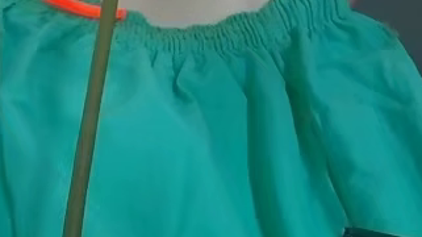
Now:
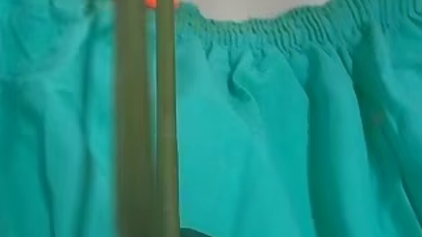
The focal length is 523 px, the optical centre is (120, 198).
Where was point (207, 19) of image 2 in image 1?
[153, 26]
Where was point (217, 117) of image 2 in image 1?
[161, 120]
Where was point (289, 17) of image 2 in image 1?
[228, 23]
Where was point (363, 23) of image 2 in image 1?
[292, 28]
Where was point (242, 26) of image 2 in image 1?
[185, 33]
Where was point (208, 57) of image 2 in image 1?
[153, 63]
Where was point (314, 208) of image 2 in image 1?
[253, 199]
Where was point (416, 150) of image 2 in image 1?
[339, 143]
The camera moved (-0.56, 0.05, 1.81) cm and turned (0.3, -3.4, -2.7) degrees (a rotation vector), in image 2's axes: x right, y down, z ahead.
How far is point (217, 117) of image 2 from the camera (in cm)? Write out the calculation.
In image 1: (161, 120)
Lens distortion: small
Corrected for the turn = (161, 120) rotated by (-0.3, 3.4, 2.7) degrees = (196, 125)
Parallax in x = 196 - 217 = -21 px
Pixels from centre = 196 - 120 = 76 px
Depth = (focal length * move right - pixels from centre * move ahead) / parallax = (523 * (-0.56) - 76 * 1.81) / (-21) = (-292.88 - 137.56) / (-21) = -430.44 / (-21) = 20.5 cm
